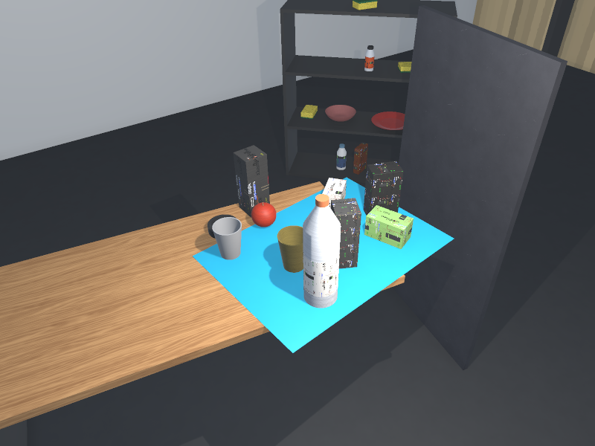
How much distance separates the camera from the surface at x=34, y=213, in metres?
Answer:
2.63 metres.
Guess how far the cup at x=228, y=241 is from the lens. In metres, please.
Answer:
1.34 metres.
Tell me the distance between the box at x=251, y=178 and the surface at x=308, y=218. In metres, please.
Answer:
0.40 metres.
Which object has the greater depth, the box at x=251, y=178 or the surface at x=308, y=218?
Answer:
The box at x=251, y=178.
